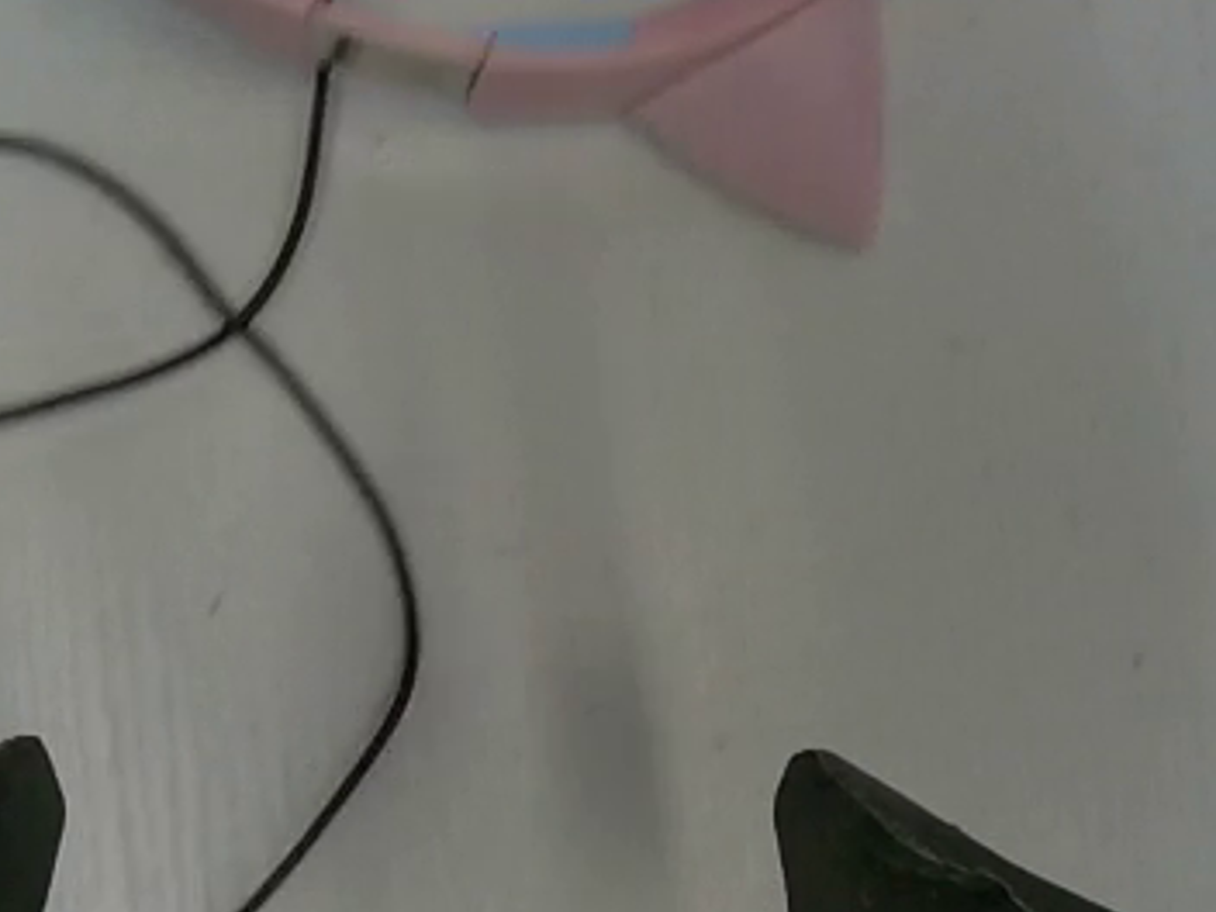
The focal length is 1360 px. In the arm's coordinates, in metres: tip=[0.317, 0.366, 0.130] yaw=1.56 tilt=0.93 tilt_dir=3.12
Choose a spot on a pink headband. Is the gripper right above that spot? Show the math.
Pink headband: pixel (751, 77)
Where the gripper would land: (426, 744)
Gap right in the image ≈ 0.060 m
Gap up in the image ≈ 0.126 m
Image right, in the arm's axes = (cos(yaw), sin(yaw)) = (cos(1.56), sin(1.56)) = (0.011, 1.000)
Image up, in the arm's axes = (-sin(yaw), cos(yaw)) = (-1.000, 0.011)
Move = gap right * image right + gap up * image up = 0.060 * (0.011, 1.000) + 0.126 * (-1.000, 0.011) = (-0.125, 0.061) m
Goal = tip + move = (0.317, 0.366) + (-0.125, 0.061) = (0.192, 0.427) m
Distance to move = sqrt((-0.125)^2 + 0.061^2) = 0.139 m
Lined up (within 0.02 m)? 0.139 >= 0.02, so no
